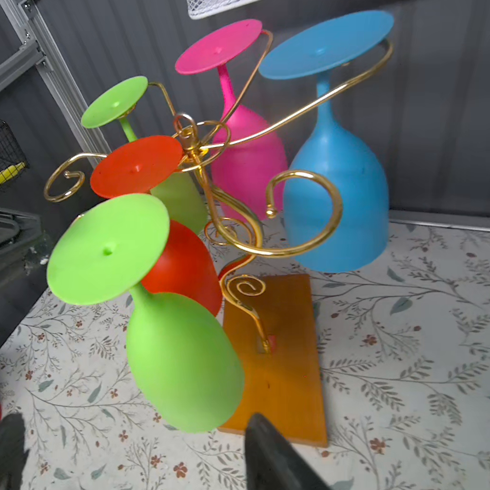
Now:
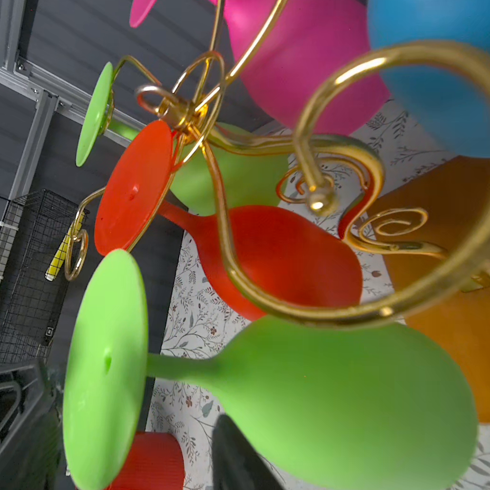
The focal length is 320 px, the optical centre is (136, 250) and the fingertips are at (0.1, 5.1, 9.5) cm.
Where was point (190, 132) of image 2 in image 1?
[193, 157]
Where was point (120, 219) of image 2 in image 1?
[118, 180]
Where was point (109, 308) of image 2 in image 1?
[124, 224]
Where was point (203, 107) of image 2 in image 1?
[205, 149]
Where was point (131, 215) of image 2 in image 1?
[129, 182]
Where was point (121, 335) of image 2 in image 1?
[136, 239]
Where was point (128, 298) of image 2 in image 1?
[150, 223]
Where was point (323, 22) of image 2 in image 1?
[267, 152]
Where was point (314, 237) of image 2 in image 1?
[209, 266]
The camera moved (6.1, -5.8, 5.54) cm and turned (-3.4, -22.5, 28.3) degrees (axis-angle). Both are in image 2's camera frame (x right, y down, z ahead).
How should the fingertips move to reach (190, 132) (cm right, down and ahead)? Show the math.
In image 1: (193, 157)
Lens distortion: small
Without the rotation = (193, 157) rotated by (3.4, 22.5, -28.3) degrees = (269, 71)
Disparity in x = 269 - 190 = 79 px
Pixels from centre = 269 - 136 = 133 px
Depth = (focal length · move right - pixels from centre · move ahead) / disparity = (320 · 6.1 - 133 · 5.54) / 79 = (1952 - 736.82) / 79 = 1215.18 / 79 = 15.4 cm
Right of the camera ≈ 2.6 cm
Down from the camera ≈ -5.3 cm
From the fingertips = (right, down, depth) - fingertips = (2.6, -5.3, 15.4) - (0.1, 5.1, 9.5) = (2.5, -10.4, 5.9) cm
Between the fingers? no
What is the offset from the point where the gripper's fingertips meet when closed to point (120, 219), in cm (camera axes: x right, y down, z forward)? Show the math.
In image 1: (118, 180)
Lens distortion: small
Without the rotation = (118, 180) rotated by (3.4, 22.5, -28.3) degrees = (204, 144)
Disparity in x = 204 - 120 = 84 px
Pixels from centre = 204 - 136 = 68 px
Depth = (focal length · move right - pixels from centre · move ahead) / disparity = (320 · 6.1 - 68 · 5.54) / 84 = (1952 - 376.72) / 84 = 1575.28 / 84 = 18.8 cm
Right of the camera = (x - centre x) · depth / focal length = (120 - 136) · 18.8 / 320 = -0.9 cm
Down from the camera = (y - centre y) · depth / focal length = (219 - 250) · 18.8 / 320 = -1.8 cm
From the fingertips = (right, down, depth) - fingertips = (-0.9, -1.8, 18.8) - (0.1, 5.1, 9.5) = (-1.0, -6.9, 9.3) cm
Between the fingers? no
